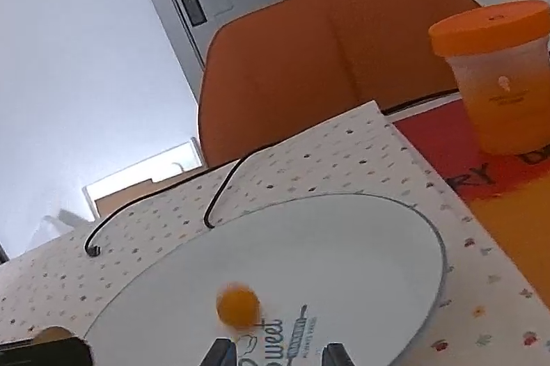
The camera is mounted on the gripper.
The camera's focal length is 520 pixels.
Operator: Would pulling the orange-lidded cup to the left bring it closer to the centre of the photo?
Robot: yes
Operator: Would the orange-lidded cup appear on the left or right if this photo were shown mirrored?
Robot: left
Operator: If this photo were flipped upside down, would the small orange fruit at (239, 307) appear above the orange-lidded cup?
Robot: yes
